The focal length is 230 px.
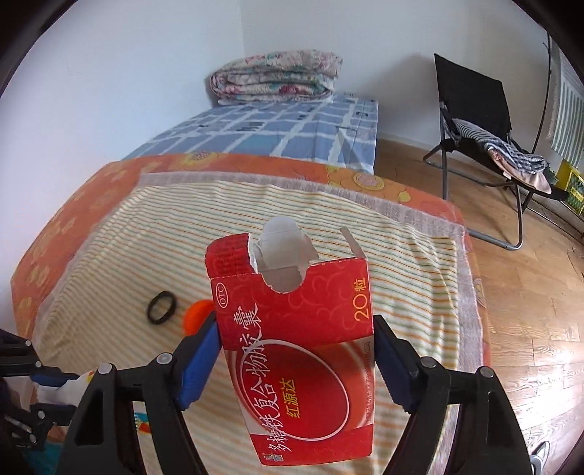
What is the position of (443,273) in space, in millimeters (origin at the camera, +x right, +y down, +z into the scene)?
(192, 24, 243)

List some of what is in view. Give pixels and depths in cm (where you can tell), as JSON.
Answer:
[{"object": "black folding chair", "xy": [475, 106]}, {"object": "wooden floor", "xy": [529, 292]}, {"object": "folded floral quilt", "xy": [274, 79], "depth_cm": 95.2}, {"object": "red medicine box", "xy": [299, 351], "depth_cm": 9.0}, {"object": "blue checked mattress", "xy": [277, 128], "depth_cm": 67.7}]

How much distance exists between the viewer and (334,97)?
3.797 feet

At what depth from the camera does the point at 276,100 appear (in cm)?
104.6

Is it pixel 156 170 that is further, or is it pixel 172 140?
pixel 172 140

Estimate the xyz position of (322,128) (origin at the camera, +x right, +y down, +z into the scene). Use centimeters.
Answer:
(9.2, -42.3, 66.4)

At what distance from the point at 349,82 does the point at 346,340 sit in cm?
168.5

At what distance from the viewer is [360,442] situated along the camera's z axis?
0.287 ft

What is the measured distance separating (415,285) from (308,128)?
24.71 inches

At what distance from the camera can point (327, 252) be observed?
26.4 centimetres

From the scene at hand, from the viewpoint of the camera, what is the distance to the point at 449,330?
19.4 cm

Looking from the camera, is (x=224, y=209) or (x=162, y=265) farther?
(x=224, y=209)

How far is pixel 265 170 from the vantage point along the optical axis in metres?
0.416

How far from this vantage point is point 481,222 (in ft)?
2.651

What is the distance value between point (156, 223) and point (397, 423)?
0.403 m

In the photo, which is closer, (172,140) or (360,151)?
(360,151)

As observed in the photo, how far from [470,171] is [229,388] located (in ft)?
5.943

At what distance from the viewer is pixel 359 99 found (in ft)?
3.768
